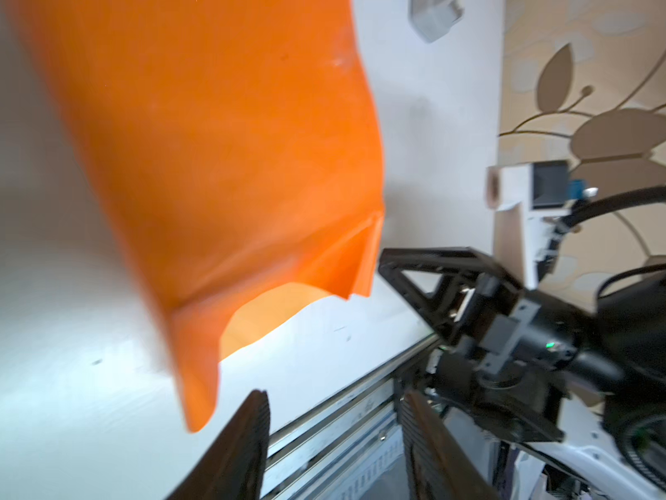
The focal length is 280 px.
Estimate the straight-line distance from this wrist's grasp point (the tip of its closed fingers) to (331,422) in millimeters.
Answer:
222

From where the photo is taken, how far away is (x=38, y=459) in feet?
0.47

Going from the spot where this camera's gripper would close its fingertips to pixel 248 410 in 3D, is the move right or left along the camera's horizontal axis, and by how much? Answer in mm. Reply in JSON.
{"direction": "left", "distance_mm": 26}

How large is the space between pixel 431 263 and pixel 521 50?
1.944 feet

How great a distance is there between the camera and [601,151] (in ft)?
1.59

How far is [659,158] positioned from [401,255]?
52.7 centimetres

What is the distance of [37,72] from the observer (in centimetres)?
13.1

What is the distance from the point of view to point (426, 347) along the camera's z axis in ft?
1.33

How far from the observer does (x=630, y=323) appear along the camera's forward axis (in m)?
0.17

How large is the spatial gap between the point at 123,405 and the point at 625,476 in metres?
0.41

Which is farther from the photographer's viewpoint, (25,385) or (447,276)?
(447,276)

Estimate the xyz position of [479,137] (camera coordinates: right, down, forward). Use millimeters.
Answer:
(257, -184, 481)

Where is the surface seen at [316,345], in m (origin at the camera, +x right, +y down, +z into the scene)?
(-0.015, 0.085, 0.264)

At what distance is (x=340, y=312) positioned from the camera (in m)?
0.28

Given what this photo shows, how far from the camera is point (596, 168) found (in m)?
0.49

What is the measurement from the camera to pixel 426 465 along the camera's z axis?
0.07m

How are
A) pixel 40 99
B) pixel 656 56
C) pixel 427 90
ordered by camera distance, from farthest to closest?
pixel 656 56
pixel 427 90
pixel 40 99

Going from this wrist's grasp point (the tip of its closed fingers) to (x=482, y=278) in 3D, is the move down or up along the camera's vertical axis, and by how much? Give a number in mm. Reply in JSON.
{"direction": "up", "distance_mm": 31}

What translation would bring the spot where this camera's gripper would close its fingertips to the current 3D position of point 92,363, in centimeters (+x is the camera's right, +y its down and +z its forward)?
(-13.3, 0.8, 6.0)

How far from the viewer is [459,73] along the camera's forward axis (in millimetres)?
412

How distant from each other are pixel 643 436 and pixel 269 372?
275mm

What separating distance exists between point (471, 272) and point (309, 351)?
0.15 metres

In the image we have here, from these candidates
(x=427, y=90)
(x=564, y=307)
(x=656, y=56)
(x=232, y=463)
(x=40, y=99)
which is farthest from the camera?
(x=656, y=56)

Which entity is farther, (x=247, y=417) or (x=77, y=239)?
(x=77, y=239)

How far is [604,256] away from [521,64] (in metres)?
0.39

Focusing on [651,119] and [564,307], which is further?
[651,119]

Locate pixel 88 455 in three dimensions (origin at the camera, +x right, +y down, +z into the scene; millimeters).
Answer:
(-136, 107, 157)
